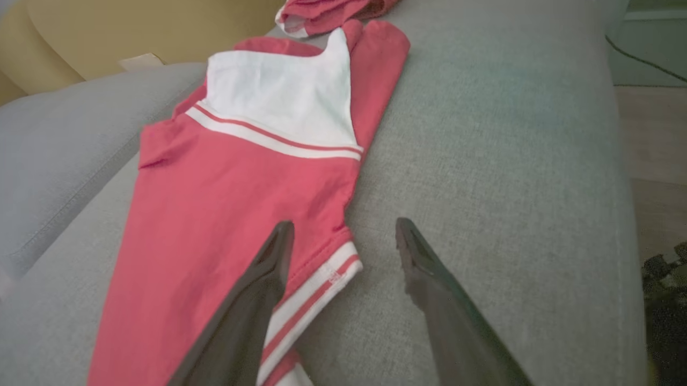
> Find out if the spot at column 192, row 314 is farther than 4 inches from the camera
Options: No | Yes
Yes
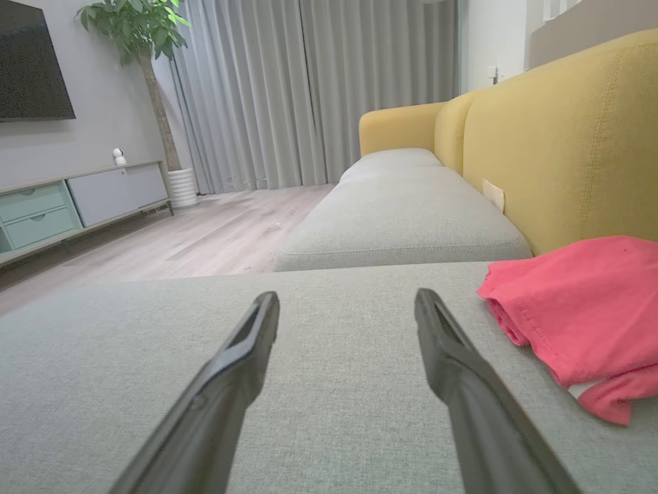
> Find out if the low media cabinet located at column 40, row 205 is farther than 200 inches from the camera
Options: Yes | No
No
